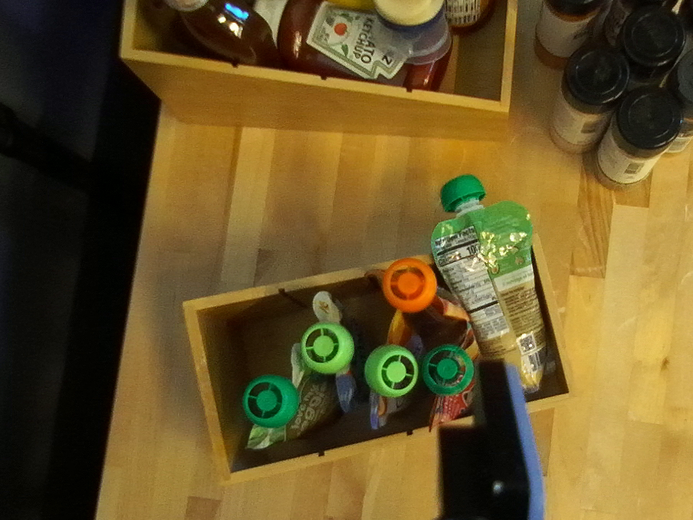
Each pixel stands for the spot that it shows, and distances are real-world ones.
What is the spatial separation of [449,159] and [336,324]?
17.2 cm

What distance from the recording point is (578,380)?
0.615 metres

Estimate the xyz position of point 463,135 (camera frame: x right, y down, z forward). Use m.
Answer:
(0.095, -0.099, 0.654)

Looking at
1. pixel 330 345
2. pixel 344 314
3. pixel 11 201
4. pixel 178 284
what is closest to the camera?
pixel 330 345

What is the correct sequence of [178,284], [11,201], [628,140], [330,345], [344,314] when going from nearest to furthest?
1. [628,140]
2. [330,345]
3. [344,314]
4. [178,284]
5. [11,201]

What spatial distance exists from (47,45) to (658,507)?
0.706m

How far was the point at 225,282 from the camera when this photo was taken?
26.42 inches

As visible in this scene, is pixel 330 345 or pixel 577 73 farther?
pixel 330 345

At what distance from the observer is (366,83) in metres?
0.593

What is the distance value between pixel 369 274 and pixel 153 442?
0.228m

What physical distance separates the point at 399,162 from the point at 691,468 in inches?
13.17

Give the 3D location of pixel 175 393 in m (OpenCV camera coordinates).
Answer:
(-0.138, 0.109, 0.659)

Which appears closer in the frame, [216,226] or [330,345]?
[330,345]

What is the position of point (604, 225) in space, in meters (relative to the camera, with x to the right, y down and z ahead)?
(0.207, -0.027, 0.637)

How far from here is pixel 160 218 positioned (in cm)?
68.9

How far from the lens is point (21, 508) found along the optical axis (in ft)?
2.780

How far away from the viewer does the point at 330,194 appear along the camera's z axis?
673mm

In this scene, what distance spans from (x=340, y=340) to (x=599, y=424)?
0.213 m

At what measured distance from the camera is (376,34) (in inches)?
24.11

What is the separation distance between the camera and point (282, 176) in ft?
2.235

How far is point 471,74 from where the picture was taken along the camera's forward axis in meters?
0.663

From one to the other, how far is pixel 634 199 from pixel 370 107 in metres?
0.222

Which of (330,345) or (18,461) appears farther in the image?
(18,461)
